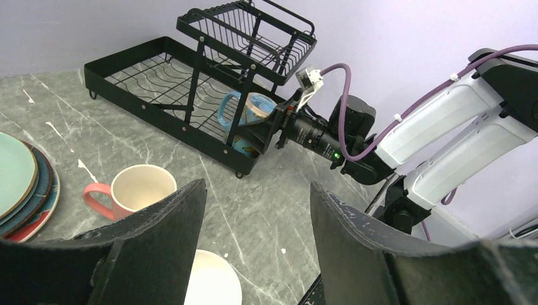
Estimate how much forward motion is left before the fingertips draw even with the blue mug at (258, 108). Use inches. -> 12.9 in
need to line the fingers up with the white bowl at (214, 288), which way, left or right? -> left
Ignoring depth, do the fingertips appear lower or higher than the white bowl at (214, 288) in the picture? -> higher
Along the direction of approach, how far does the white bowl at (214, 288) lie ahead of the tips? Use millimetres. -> 10 mm
